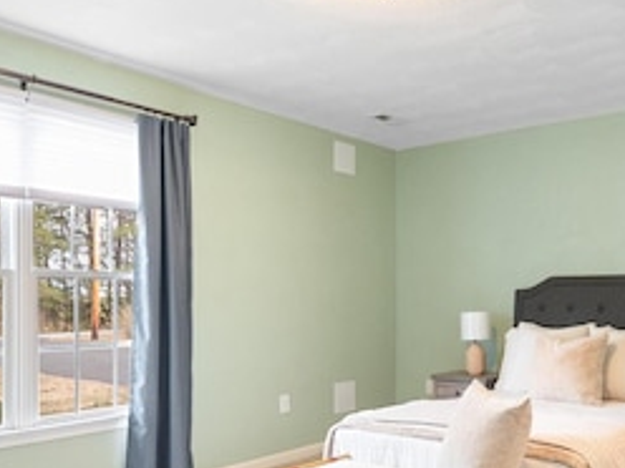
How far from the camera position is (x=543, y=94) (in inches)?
167

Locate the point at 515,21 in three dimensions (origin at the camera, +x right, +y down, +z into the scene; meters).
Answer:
(0.98, -1.00, 3.20)

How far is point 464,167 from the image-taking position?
17.5 ft

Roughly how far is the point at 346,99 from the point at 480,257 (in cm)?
161

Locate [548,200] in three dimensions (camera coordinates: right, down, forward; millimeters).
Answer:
(1753, -249, 4802)

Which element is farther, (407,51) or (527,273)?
(527,273)

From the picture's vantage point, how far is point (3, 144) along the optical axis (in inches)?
147

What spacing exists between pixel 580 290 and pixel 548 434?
6.59 feet

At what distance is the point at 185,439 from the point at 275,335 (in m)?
1.04

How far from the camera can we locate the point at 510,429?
2.32 meters

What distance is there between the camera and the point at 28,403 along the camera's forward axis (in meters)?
3.71

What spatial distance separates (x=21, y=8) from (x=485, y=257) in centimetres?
332

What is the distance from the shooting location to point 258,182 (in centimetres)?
480

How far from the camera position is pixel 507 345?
14.1 ft

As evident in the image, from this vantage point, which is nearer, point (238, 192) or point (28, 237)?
point (28, 237)

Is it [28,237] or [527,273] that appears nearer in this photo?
[28,237]

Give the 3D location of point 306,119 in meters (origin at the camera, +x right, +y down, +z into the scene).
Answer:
(0.01, -0.81, 5.11)

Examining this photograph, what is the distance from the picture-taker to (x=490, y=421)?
234 centimetres

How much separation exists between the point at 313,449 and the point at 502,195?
2.38 meters

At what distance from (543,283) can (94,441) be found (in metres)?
3.06

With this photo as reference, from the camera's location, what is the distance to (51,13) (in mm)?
3551

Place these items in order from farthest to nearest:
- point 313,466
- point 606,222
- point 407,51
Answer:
point 606,222 > point 407,51 > point 313,466

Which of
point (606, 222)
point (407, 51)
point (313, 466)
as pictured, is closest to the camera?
point (313, 466)
